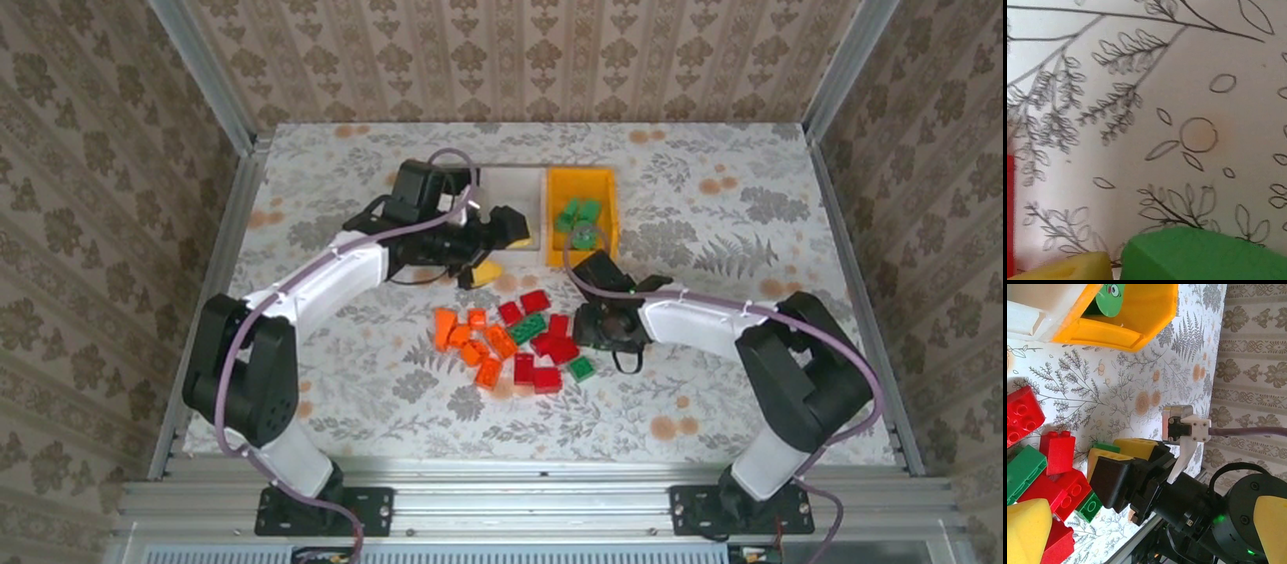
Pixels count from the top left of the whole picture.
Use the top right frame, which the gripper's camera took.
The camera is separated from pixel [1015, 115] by 10.6 cm.
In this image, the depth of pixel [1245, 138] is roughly 9.1 cm.
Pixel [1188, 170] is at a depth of 9.6 cm.
